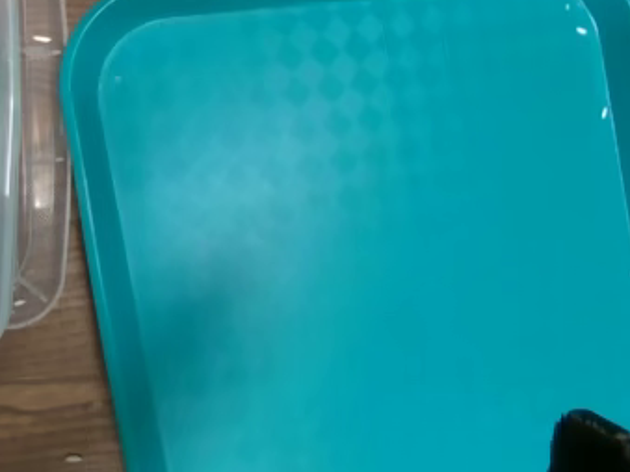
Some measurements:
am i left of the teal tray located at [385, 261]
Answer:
Yes
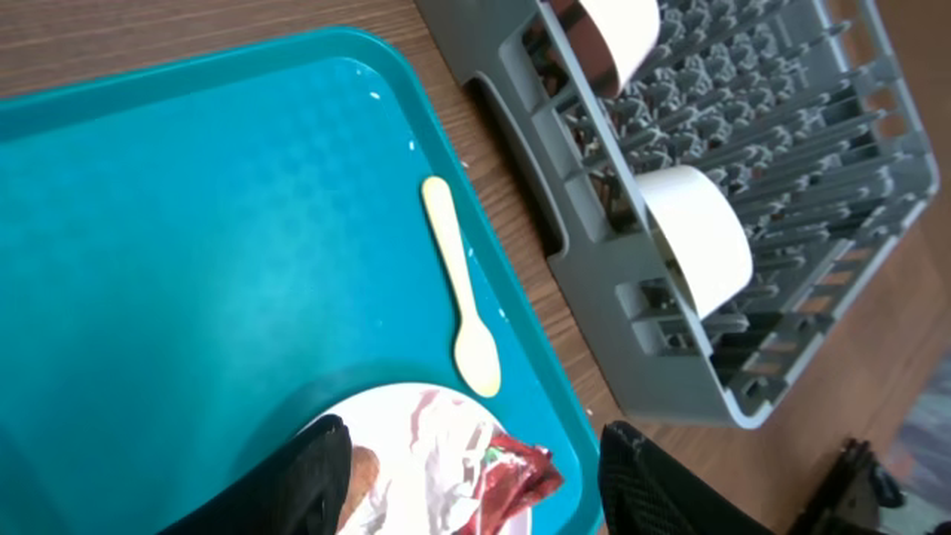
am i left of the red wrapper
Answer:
Yes
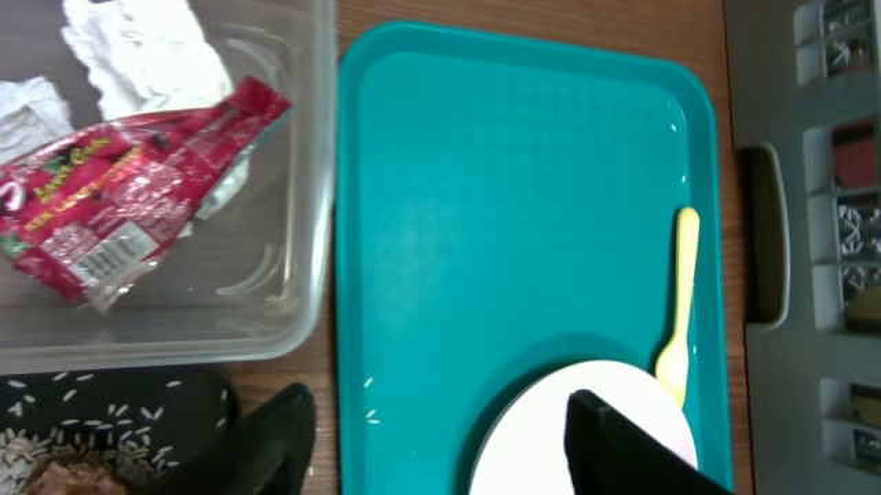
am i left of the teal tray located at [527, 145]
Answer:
Yes
